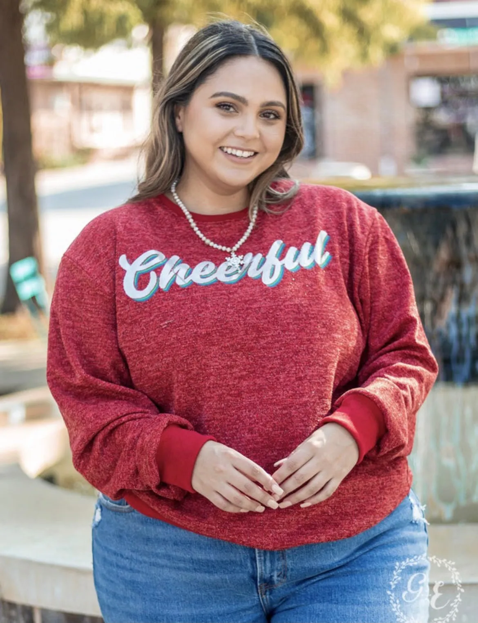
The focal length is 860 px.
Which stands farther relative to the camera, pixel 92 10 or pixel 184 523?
pixel 92 10

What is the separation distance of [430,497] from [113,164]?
3596 centimetres

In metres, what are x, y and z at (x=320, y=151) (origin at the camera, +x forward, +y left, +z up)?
(23.41, -2.19, 4.32)

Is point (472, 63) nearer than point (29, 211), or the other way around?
point (29, 211)

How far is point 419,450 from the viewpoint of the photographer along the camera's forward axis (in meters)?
3.29

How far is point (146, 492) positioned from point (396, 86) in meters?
22.1

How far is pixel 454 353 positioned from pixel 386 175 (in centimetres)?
1819

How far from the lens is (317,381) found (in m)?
1.70

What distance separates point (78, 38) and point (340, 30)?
2671 millimetres

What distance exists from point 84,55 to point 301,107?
8.25 metres

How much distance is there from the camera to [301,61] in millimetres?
10648

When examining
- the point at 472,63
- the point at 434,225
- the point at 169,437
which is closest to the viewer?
the point at 169,437

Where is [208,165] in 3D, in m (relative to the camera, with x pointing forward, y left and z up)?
(1.85, 0.07, 0.31)

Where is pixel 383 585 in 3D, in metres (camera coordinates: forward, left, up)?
(1.64, -0.27, -0.52)

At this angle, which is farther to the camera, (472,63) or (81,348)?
(472,63)

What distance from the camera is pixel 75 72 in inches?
1395

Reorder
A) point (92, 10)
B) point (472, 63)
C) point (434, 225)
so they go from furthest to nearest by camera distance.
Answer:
point (472, 63)
point (92, 10)
point (434, 225)

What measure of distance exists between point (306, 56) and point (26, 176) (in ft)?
11.1

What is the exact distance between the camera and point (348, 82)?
2250cm

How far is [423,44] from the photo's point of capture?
2183 cm

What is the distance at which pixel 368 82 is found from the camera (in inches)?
880

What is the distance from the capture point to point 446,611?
2.22m

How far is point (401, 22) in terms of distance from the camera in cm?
910
